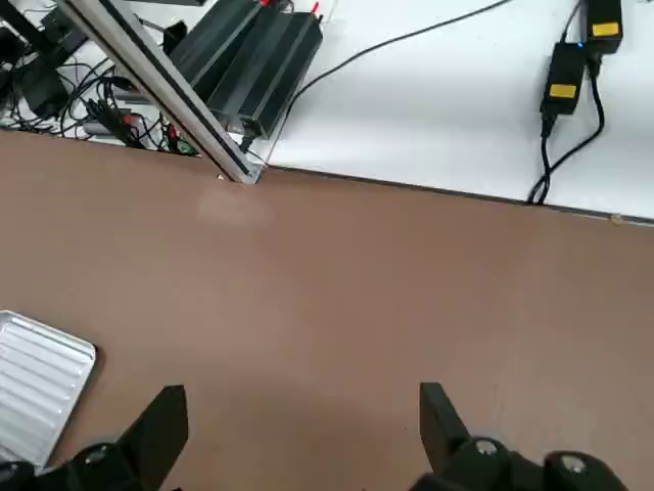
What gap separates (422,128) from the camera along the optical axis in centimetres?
61.8

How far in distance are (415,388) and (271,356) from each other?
194 mm

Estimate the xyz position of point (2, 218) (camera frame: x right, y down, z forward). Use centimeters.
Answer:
(-66.9, -5.9, 80.6)

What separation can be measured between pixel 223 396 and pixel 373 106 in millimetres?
505

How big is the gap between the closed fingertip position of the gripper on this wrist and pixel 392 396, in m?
0.35

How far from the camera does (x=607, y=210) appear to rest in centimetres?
49.3

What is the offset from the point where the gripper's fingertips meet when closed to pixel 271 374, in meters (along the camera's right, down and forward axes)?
(-0.068, 0.116, 0.372)

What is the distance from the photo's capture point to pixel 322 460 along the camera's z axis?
0.47 metres

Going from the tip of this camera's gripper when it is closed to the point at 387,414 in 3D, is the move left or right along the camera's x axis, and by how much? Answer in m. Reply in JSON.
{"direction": "right", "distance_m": 0.079}

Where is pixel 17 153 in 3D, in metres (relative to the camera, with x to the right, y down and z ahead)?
(-0.695, -0.209, 0.878)

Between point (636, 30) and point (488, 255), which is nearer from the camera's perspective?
point (488, 255)

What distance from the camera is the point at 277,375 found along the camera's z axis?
1.720 feet

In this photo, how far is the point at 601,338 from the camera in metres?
0.44

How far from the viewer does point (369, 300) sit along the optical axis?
0.53 m

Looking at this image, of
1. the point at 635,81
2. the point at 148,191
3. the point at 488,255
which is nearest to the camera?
the point at 488,255

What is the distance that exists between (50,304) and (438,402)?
0.77 meters

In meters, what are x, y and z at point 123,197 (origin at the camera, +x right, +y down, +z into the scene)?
(-0.382, -0.092, 0.733)

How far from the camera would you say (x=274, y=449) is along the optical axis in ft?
1.61

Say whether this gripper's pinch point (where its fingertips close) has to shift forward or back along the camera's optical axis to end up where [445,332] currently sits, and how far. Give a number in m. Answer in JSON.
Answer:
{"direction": "forward", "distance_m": 0.333}

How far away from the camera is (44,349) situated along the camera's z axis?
2.076ft

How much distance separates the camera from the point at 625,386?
0.42 metres

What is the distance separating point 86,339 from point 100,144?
16.16 inches

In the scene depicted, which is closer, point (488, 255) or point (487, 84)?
point (488, 255)

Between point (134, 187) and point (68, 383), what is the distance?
1.142 feet

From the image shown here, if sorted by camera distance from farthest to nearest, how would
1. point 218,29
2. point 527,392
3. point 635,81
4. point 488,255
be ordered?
point 218,29 > point 635,81 > point 488,255 > point 527,392

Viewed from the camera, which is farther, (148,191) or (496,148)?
(148,191)

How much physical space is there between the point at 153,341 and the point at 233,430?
0.19 m
